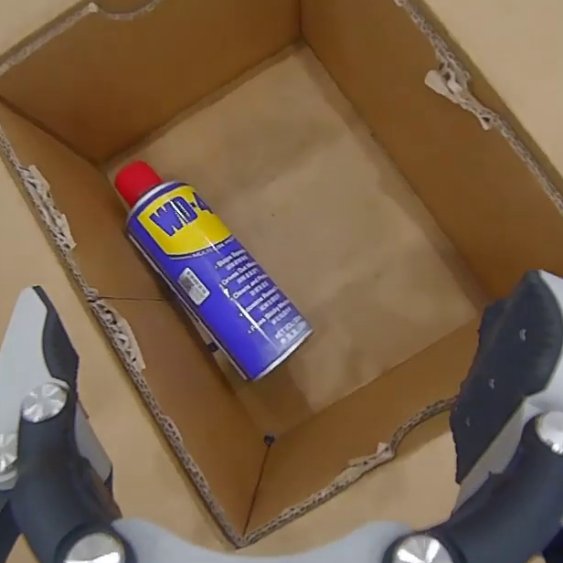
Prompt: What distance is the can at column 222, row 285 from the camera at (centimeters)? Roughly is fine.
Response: 31 cm.

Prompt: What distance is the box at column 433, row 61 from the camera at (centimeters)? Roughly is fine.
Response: 23 cm.

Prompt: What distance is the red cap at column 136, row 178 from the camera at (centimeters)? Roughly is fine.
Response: 34 cm.

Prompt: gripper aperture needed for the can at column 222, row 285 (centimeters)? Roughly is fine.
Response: 6 cm.

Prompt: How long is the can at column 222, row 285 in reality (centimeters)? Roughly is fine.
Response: 19 cm.

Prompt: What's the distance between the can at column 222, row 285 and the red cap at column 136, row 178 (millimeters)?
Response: 114 mm.

